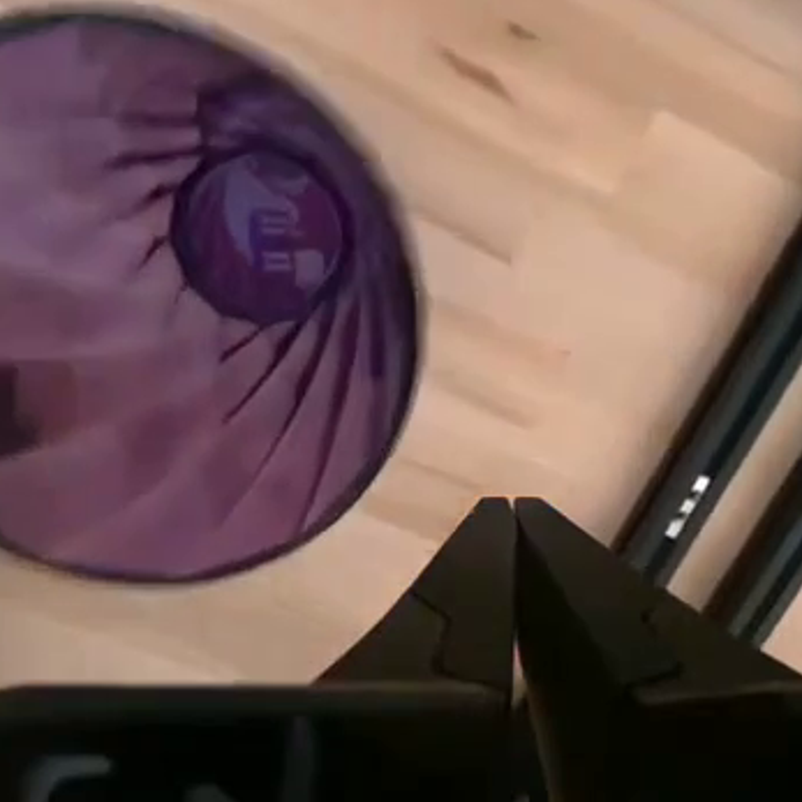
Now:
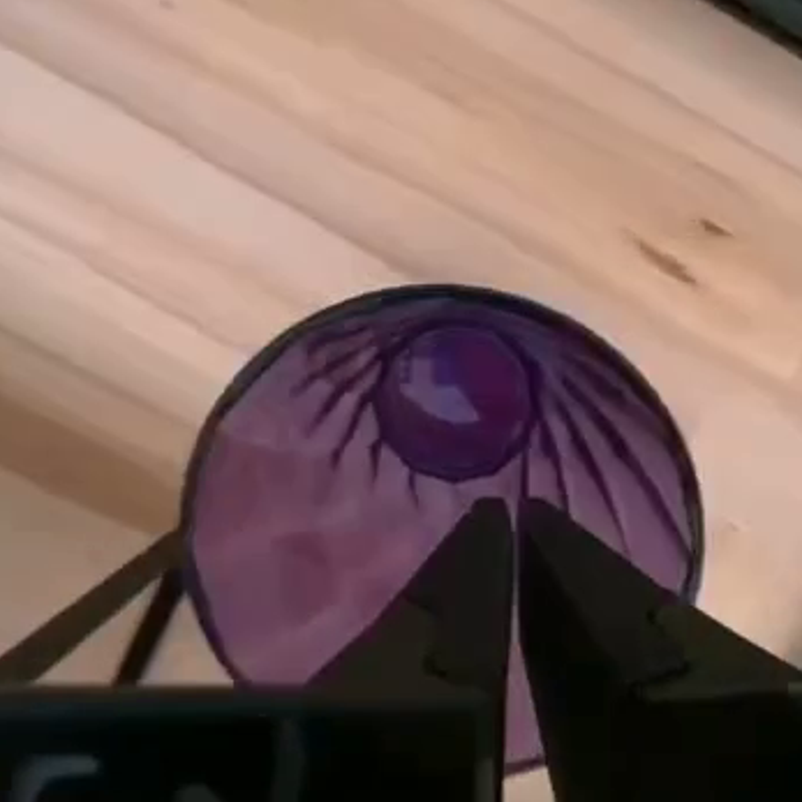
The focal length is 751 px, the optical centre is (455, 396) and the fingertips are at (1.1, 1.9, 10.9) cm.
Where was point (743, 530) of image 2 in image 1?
[572, 357]
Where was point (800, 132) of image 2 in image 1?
out of view
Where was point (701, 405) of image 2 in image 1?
[522, 230]
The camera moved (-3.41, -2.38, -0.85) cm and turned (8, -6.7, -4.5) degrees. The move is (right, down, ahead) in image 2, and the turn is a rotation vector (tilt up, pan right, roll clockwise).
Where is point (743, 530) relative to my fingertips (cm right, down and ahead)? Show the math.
Match in image 1: (572, 357)
Lens distortion: small
With the camera's turn undone = (572, 357) rotated by (-8, 6.7, 4.5) degrees = (663, 476)
Shift in x = 663 - 743 = -80 px
Pixels from centre = 663 - 455 = 208 px
Depth = (focal length * move right - pixels from centre * move ahead) / shift = (751 * (-3.41) - 208 * (-0.85)) / (-80) = (-2560.91 - (-176.8)) / (-80) = -2384.11 / (-80) = 29.8 cm
Right of the camera = (x - centre x) * depth / focal length = (743 - 455) * 29.8 / 751 = 11.4 cm
Down from the camera = (y - centre y) * depth / focal length = (530 - 396) * 29.8 / 751 = 5.3 cm
Offset = (right, down, depth) - fingertips = (11.4, 5.3, 29.8) - (1.1, 1.9, 10.9) = (10.3, 3.4, 18.9) cm
Between the fingers? no
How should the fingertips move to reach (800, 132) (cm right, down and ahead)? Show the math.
Match in image 1: out of view, so can't triangulate
Depth by eye: about 27.5 cm
Right of the camera: about 12.8 cm
Down from the camera: about -9.8 cm
Offset = (right, down, depth) - fingertips = (12.8, -9.8, 27.5) - (1.1, 1.9, 10.9) = (11.7, -11.7, 16.6) cm
Between the fingers? no
